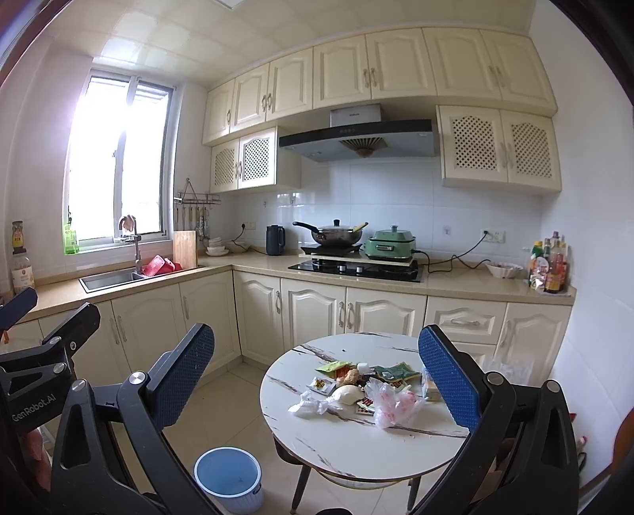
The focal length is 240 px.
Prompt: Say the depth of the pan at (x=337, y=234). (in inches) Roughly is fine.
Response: Close to 55 in.

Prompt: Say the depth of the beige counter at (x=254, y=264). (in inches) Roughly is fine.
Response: Close to 63 in.

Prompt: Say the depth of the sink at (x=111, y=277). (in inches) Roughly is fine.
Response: Close to 44 in.

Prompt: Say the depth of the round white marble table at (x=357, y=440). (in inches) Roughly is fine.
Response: Close to 14 in.

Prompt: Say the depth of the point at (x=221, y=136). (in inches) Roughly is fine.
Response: Close to 69 in.

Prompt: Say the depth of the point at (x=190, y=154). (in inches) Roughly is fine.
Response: Close to 70 in.

